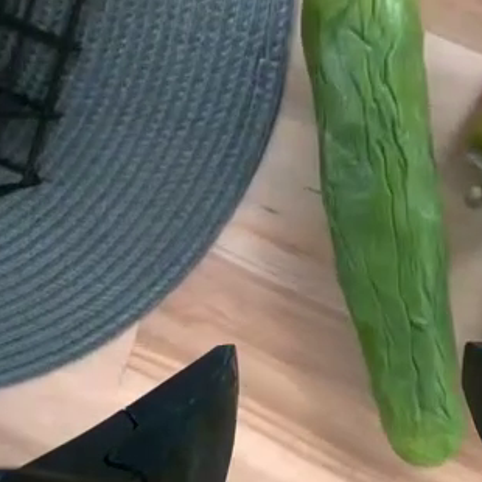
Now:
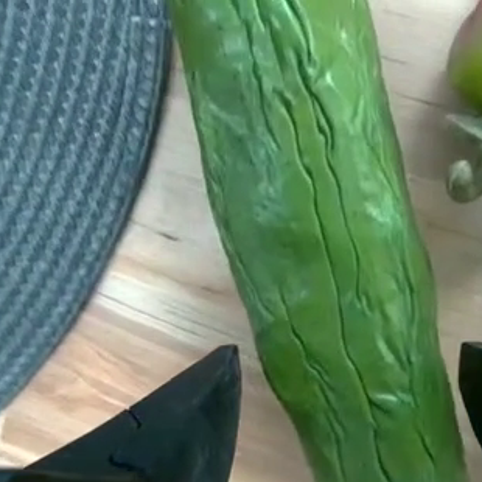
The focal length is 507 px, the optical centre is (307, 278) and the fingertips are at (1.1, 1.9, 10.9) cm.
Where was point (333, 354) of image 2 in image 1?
[392, 294]
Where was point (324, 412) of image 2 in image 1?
[382, 328]
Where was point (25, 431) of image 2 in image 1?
[155, 338]
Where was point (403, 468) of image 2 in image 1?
[426, 361]
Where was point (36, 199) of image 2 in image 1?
[178, 177]
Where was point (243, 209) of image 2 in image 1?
[346, 205]
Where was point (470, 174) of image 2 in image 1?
[480, 194]
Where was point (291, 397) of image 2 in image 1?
[363, 318]
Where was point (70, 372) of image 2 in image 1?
[193, 299]
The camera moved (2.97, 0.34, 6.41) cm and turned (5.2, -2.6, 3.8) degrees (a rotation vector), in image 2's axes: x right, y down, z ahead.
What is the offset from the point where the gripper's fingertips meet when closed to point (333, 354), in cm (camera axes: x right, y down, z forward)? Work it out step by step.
In image 1: (392, 294)
Lens distortion: small
Without the rotation = (392, 294) rotated by (-5.2, 2.6, -3.8) degrees = (419, 334)
Shift in x = 419 - 333 = 86 px
Pixels from centre = 419 - 307 = 112 px
Depth = (focal length · move right - pixels from centre · move ahead) / shift = (507 · 2.97 - 112 · 6.41) / 86 = (1505.79 - 717.92) / 86 = 787.87 / 86 = 9.2 cm
Right of the camera = (x - centre x) · depth / focal length = (333 - 307) · 9.2 / 507 = 0.5 cm
Down from the camera = (y - centre y) · depth / focal length = (354 - 278) · 9.2 / 507 = 1.4 cm
Offset = (right, down, depth) - fingertips = (0.5, 1.4, 9.2) - (1.1, 1.9, 10.9) = (-0.6, -0.5, -1.7) cm
Would the fingertips close on that exact spot? maybe
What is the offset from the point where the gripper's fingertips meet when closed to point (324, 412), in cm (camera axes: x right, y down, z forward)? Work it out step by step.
In image 1: (382, 328)
Lens distortion: small
Without the rotation = (382, 328) rotated by (-5.2, 2.6, -3.8) degrees = (412, 370)
Shift in x = 412 - 324 = 88 px
Pixels from centre = 412 - 307 = 105 px
Depth = (focal length · move right - pixels from centre · move ahead) / shift = (507 · 2.97 - 105 · 6.41) / 88 = (1505.79 - 673.05) / 88 = 832.74 / 88 = 9.5 cm
Right of the camera = (x - centre x) · depth / focal length = (324 - 307) · 9.5 / 507 = 0.3 cm
Down from the camera = (y - centre y) · depth / focal length = (412 - 278) · 9.5 / 507 = 2.5 cm
Offset = (right, down, depth) - fingertips = (0.3, 2.5, 9.5) - (1.1, 1.9, 10.9) = (-0.8, 0.6, -1.4) cm
Would the fingertips close on that exact spot? yes
